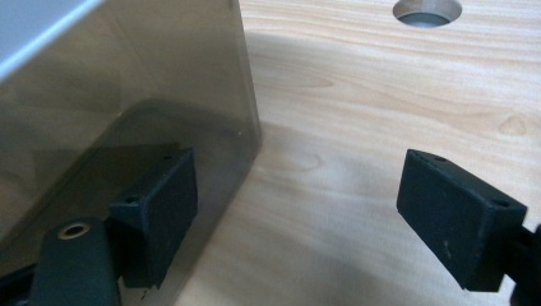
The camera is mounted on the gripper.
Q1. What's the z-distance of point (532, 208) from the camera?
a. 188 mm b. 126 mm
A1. b

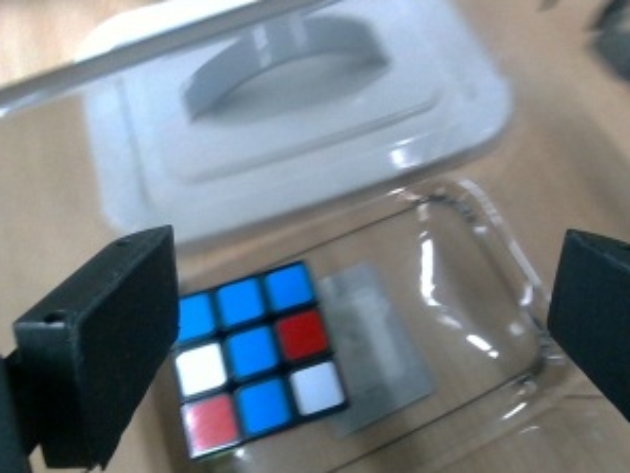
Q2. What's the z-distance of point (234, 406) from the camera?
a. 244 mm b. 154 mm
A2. b

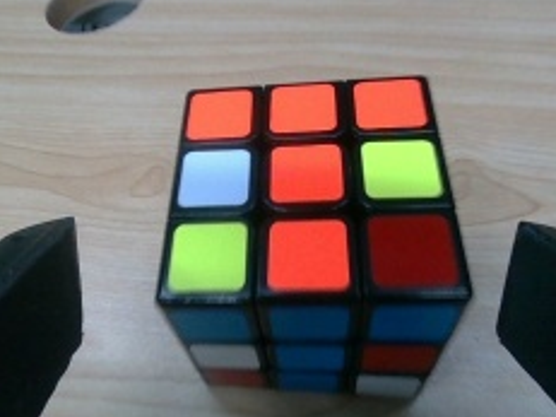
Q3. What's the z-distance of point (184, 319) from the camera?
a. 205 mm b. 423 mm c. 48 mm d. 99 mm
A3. d

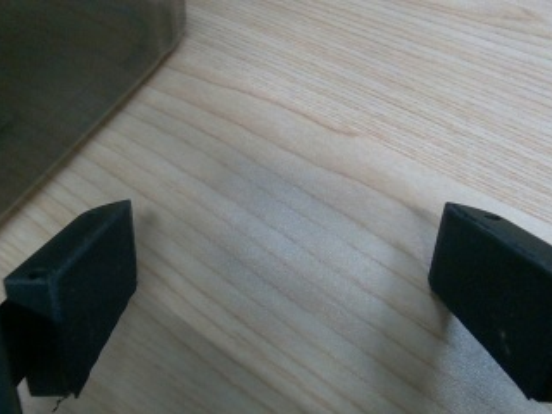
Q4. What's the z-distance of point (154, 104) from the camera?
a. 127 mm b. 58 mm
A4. a

